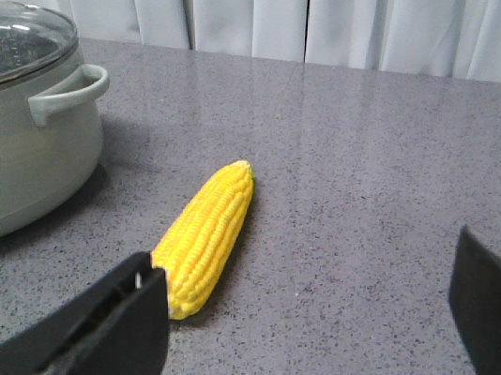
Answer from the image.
**Question:** How far must I push the gripper forward so the fingertips line up with the pale grey-green steel-lined electric pot at (51,127)? Answer in a sentence.
**Answer:** For the fingertips to be even with the pale grey-green steel-lined electric pot at (51,127), the arm must advance 25.2 cm.

**Question:** how much do we shift the wrist sideways to center the fingers on the pale grey-green steel-lined electric pot at (51,127)
Answer in a sentence.
**Answer:** Lining my fingers up with the pale grey-green steel-lined electric pot at (51,127) takes a sideways move of 19.9 cm to the left.

